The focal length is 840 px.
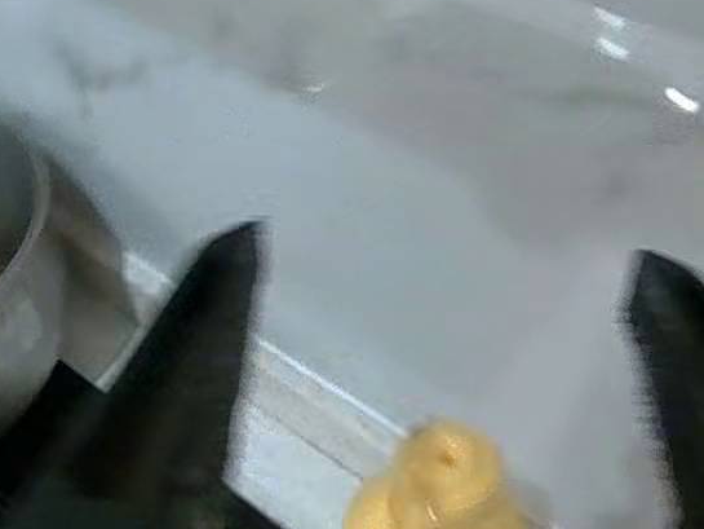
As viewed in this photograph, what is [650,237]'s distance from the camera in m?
0.31

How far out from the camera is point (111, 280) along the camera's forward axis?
0.56 meters

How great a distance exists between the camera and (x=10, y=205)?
0.46m

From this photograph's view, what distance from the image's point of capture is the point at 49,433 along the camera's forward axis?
1.596 feet

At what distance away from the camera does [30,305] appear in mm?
432

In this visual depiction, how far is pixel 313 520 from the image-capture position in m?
0.43

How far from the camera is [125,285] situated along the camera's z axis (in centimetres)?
55.0
